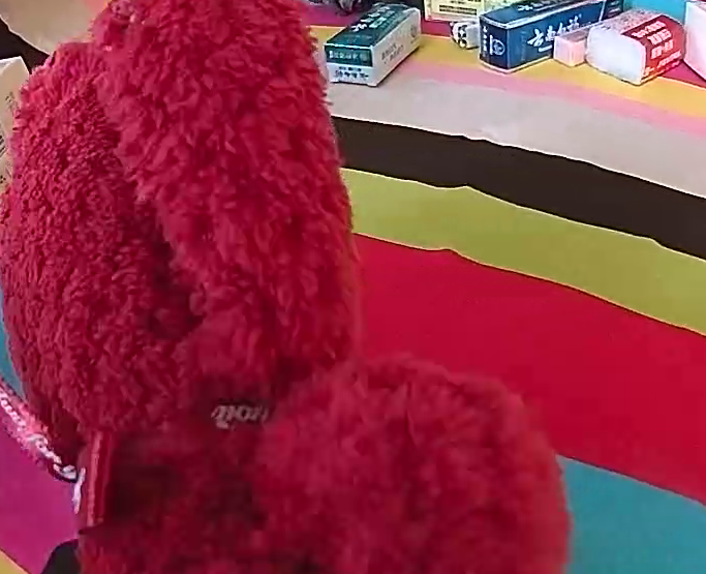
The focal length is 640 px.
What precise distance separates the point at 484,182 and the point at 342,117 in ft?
0.295

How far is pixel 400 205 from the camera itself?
26.2 cm

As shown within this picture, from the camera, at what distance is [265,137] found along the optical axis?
73 mm

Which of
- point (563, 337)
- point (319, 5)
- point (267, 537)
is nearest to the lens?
point (267, 537)

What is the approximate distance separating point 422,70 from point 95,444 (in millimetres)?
324

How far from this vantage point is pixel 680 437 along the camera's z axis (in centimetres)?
17.1

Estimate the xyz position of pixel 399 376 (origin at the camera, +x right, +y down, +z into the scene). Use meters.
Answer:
(0.005, 0.010, 0.070)

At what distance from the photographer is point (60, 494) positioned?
181 mm

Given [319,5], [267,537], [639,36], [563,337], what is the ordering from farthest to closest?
[319,5] > [639,36] > [563,337] > [267,537]

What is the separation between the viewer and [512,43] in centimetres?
33.2

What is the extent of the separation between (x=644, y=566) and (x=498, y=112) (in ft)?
0.755

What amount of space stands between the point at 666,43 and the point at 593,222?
166mm

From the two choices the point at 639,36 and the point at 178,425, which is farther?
the point at 639,36

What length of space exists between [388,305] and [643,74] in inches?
8.85

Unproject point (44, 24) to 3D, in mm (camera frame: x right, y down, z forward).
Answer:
(-189, -174, 348)

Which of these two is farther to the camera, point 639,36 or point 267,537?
point 639,36

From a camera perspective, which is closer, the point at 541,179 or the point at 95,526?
the point at 95,526

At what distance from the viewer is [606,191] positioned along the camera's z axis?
0.258 metres

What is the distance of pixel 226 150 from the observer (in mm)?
72

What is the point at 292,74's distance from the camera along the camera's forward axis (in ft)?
0.249

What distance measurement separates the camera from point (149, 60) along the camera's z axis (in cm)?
7.5

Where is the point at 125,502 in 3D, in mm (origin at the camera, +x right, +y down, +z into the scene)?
(-26, 25, 68)

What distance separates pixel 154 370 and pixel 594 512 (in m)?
0.136
